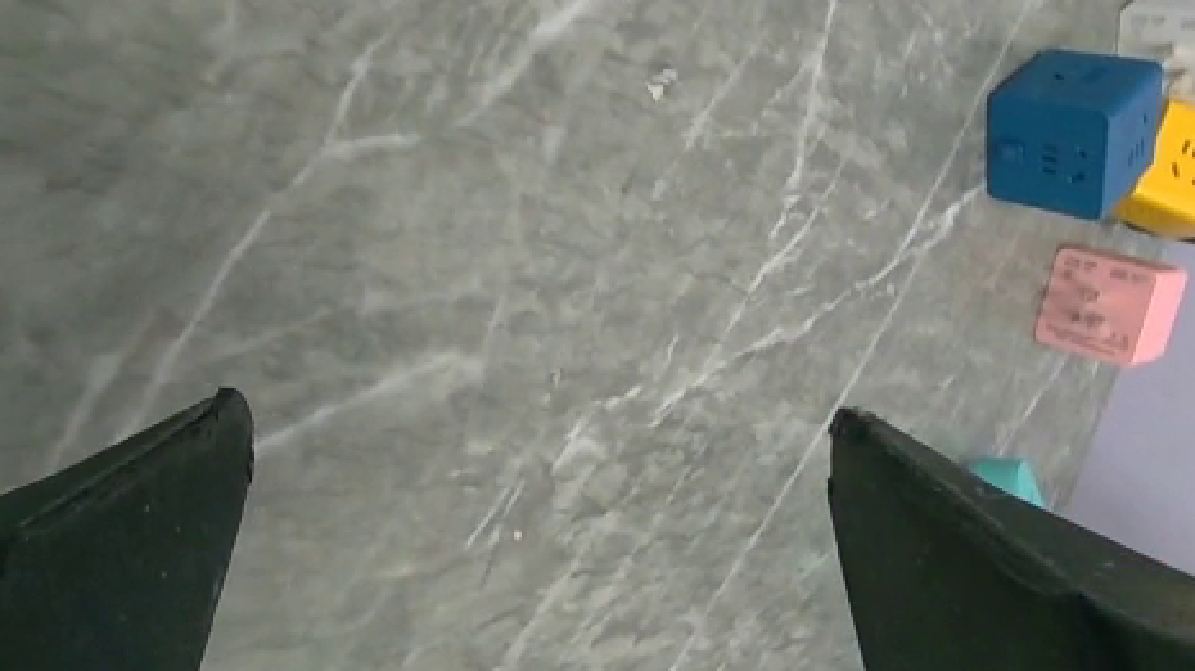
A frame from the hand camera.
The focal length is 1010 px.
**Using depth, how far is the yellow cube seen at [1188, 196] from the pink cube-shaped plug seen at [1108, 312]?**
3.0 inches

